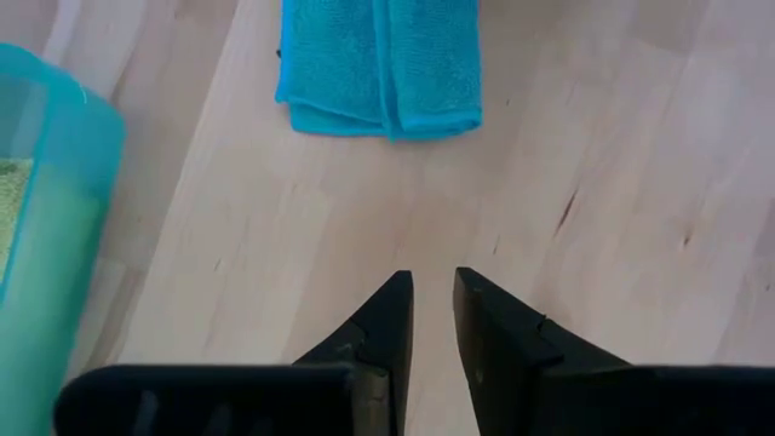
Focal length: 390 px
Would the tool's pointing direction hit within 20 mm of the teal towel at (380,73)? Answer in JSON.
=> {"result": false}
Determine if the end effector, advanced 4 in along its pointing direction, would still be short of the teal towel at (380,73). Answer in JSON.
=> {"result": true}
